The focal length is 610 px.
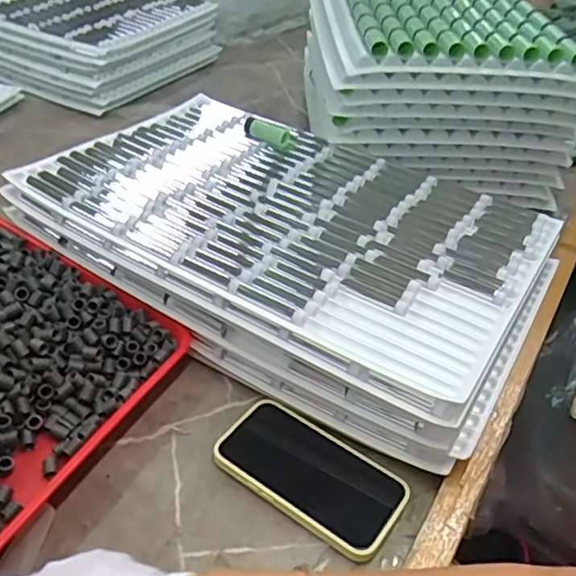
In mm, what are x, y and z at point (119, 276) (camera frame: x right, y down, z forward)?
(-161, -11, 587)

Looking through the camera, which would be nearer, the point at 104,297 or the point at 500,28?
the point at 104,297

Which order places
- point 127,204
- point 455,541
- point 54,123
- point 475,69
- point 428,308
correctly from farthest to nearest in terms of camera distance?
point 54,123 > point 475,69 > point 127,204 > point 428,308 > point 455,541

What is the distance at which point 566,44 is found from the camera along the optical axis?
719 millimetres

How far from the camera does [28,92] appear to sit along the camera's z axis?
3.320 feet

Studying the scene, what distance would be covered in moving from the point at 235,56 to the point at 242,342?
2.771 feet

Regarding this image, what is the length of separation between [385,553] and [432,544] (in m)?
0.040

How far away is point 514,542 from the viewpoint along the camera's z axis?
1.068m

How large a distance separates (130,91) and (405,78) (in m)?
0.508

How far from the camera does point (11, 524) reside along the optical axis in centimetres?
42.6

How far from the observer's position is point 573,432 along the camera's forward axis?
2.789 ft

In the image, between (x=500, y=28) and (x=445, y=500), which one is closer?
(x=445, y=500)

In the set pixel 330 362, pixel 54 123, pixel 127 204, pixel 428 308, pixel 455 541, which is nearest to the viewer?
pixel 455 541

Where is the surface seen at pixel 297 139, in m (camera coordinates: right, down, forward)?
(0.011, -0.177, 0.733)

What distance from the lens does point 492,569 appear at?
0.345 metres

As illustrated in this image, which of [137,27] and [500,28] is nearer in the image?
[500,28]

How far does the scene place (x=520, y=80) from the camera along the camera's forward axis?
71.1 cm

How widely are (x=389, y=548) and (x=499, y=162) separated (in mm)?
519

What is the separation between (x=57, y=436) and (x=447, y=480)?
315mm

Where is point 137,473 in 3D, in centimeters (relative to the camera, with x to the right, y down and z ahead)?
(-12.0, 14.9, 49.0)

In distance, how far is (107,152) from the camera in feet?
2.232

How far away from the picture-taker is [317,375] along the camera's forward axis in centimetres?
50.7

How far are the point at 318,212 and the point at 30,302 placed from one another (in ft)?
0.948
